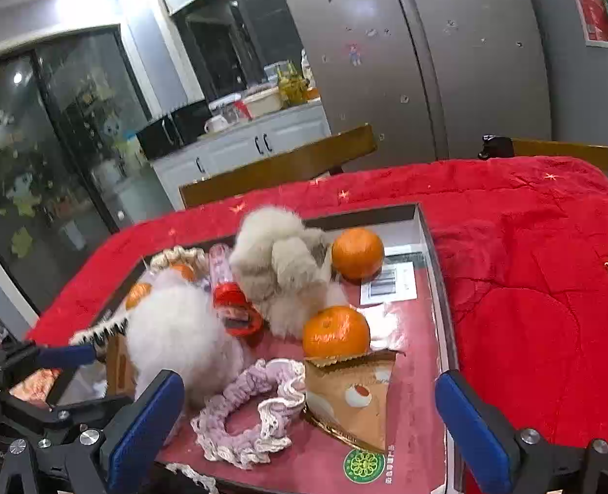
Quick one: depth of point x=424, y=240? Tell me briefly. The range from the camera to point x=424, y=240 is 0.211 m.
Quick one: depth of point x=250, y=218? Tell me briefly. The range from the camera to point x=250, y=218 is 0.208 m.
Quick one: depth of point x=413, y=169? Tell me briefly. The range from the camera to point x=413, y=169 is 0.381 m.
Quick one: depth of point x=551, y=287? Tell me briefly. The range from the camera to point x=551, y=287 is 0.159 m.
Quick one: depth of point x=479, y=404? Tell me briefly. The range from the camera to point x=479, y=404 is 0.073 m.
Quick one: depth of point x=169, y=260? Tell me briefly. The range from the camera to point x=169, y=260 is 0.271 m.
